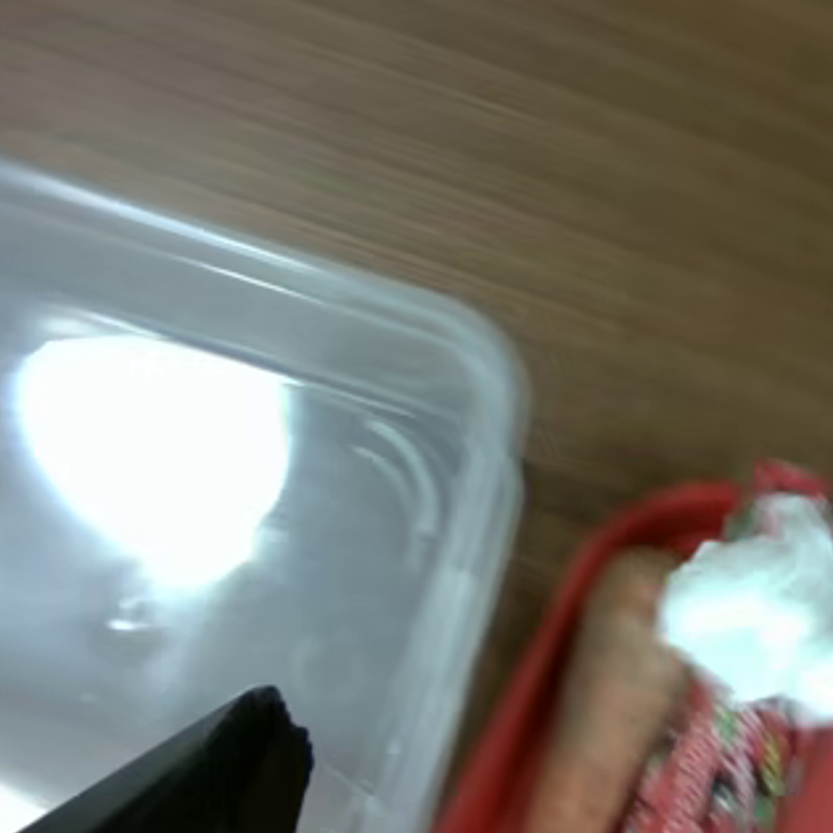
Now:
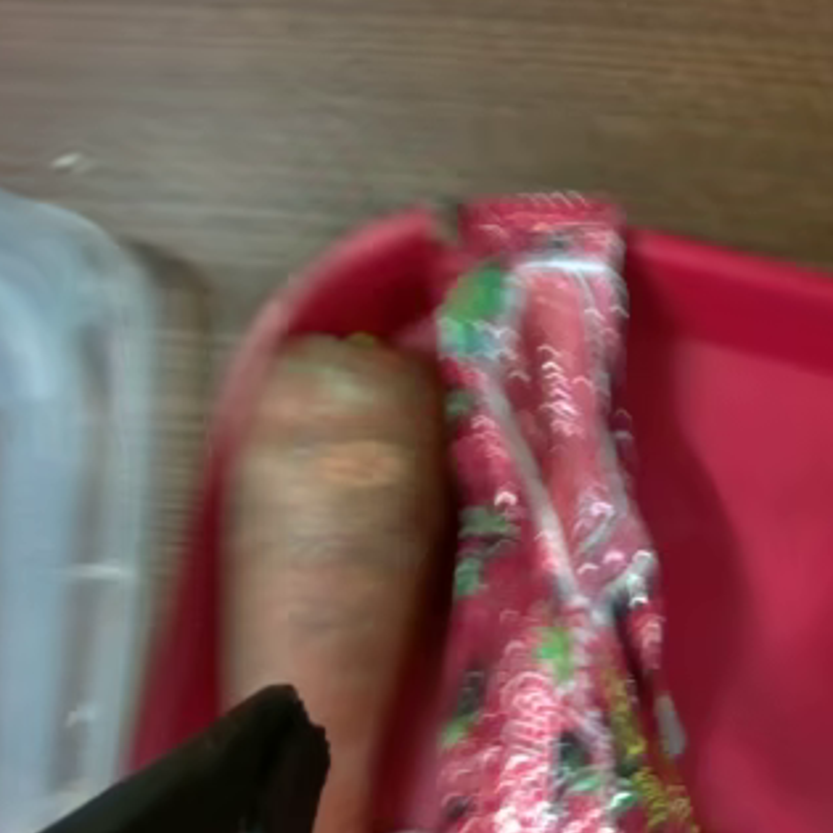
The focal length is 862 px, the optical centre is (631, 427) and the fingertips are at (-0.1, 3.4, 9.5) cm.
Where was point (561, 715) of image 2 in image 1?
[717, 759]
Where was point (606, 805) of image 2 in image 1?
[738, 817]
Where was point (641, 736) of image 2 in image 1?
[776, 778]
